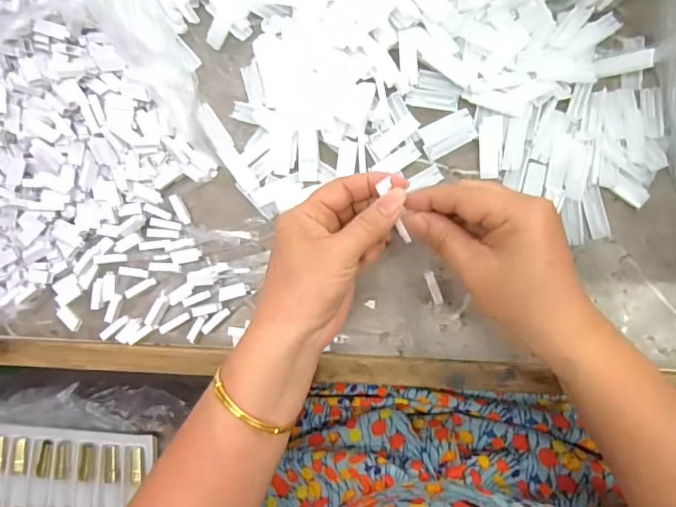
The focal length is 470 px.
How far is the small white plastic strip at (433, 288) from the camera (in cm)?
33.1
